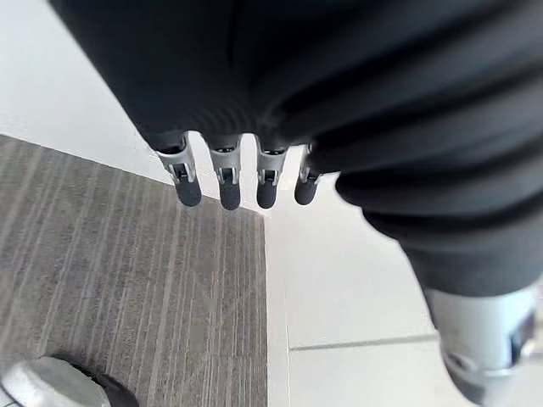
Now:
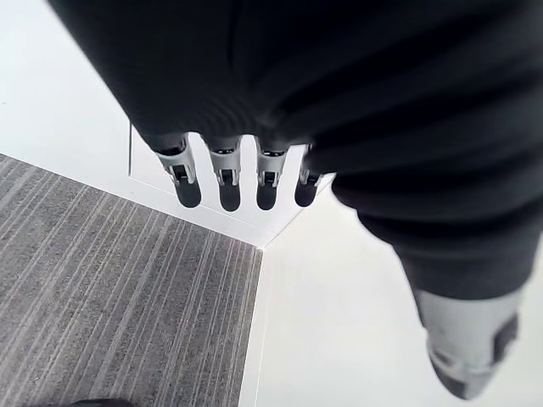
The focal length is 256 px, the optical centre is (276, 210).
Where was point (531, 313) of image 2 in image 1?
hidden
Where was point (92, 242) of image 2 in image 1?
[121, 218]
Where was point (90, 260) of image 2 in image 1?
[125, 236]
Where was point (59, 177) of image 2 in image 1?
[70, 156]
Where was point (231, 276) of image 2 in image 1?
[243, 240]
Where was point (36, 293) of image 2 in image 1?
[87, 269]
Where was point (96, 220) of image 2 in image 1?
[118, 197]
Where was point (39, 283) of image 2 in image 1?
[86, 260]
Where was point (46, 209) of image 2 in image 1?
[68, 189]
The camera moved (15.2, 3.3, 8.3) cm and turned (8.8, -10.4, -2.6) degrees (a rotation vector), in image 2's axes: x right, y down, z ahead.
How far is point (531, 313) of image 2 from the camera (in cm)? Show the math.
Match in image 1: hidden, so can't triangulate
Depth by eye ≈ 16.0 cm
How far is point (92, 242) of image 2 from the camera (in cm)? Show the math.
Match in image 1: (121, 218)
Lens distortion: small
Corrected for the turn = (121, 218) rotated by (-8.8, 10.4, 2.6) degrees = (176, 250)
Shift in x = 176 - 92 = 84 px
Pixels from centre = 176 - 276 = -100 px
Depth = (focal length × move right - pixels from centre × move ahead) / shift = (256 × 15.2 - (-100) × 8.3) / 84 = (3891.2 - (-830)) / 84 = 4721.2 / 84 = 56.2 cm
